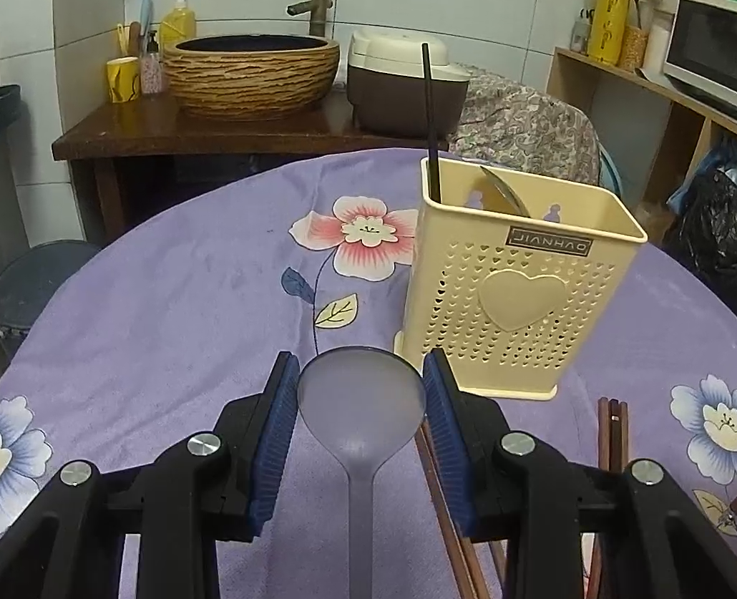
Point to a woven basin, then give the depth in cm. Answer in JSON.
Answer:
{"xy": [252, 74], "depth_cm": 68.6}

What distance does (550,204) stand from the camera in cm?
28.4

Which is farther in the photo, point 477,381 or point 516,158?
point 516,158

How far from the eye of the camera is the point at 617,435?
29.1 centimetres

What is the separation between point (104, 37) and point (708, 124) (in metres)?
1.384

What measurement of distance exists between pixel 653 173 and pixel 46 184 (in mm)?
1540

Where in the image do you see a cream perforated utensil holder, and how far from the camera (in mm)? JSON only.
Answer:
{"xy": [519, 285], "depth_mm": 253}

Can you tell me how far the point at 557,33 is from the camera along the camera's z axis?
1.086m

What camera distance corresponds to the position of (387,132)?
2.525ft

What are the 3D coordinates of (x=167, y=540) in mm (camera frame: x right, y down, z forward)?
(-31, 39, 56)

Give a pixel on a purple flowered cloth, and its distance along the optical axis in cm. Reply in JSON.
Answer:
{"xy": [190, 314], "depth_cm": 35.1}

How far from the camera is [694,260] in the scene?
26.45 inches

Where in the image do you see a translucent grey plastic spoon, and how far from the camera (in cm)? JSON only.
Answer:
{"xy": [360, 414], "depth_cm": 11.6}

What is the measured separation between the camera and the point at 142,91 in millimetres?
894

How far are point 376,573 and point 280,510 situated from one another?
6.8cm

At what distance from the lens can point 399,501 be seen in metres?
0.251

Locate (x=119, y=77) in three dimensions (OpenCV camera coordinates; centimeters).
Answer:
(-60.1, -51.4, 82.6)

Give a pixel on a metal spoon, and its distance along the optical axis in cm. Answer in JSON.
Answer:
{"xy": [505, 192], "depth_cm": 26.2}

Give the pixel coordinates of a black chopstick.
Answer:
(431,121)

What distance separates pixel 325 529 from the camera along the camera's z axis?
232mm

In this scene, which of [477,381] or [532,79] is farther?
[532,79]

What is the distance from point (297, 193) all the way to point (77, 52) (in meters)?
0.681

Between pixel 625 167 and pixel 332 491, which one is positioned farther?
pixel 625 167
